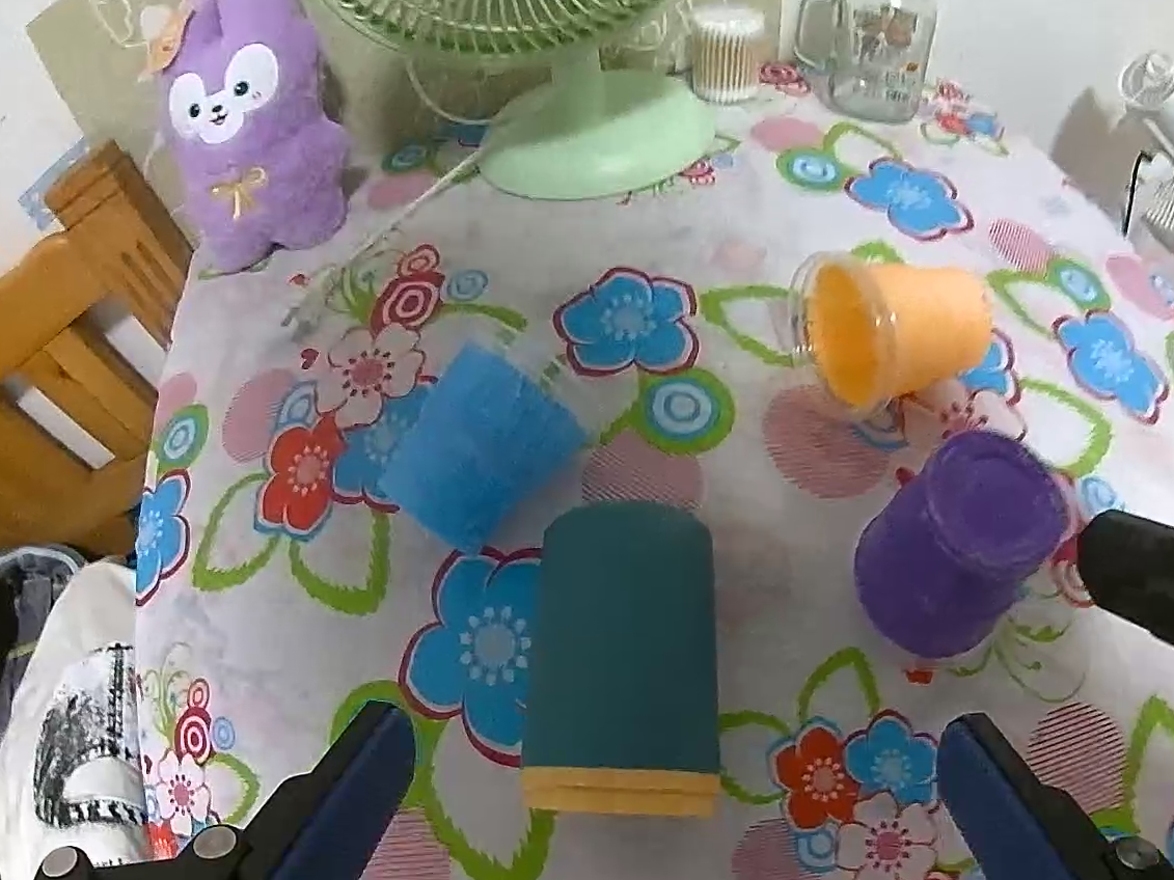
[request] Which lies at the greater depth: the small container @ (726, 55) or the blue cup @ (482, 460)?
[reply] The small container
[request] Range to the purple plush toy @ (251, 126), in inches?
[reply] 11.4 in
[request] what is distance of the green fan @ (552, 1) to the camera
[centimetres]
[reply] 22.2 cm
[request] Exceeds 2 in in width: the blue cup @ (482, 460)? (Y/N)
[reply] Y
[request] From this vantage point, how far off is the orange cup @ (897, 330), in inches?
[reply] 9.4 in
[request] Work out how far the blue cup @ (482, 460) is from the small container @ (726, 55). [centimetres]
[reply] 38.8 cm
